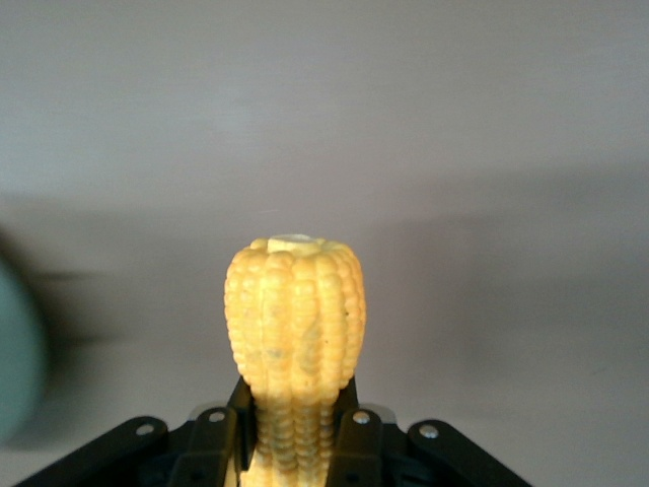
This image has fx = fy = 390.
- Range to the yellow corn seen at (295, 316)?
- 118 millimetres
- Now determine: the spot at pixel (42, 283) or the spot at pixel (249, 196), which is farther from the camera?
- the spot at pixel (42, 283)
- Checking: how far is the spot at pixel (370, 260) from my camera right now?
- 296 millimetres
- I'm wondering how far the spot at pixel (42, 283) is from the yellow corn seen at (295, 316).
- 350 millimetres
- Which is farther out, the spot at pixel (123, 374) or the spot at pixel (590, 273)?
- the spot at pixel (123, 374)
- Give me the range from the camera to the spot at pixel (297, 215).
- 297 millimetres
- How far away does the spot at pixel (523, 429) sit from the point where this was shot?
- 310 millimetres
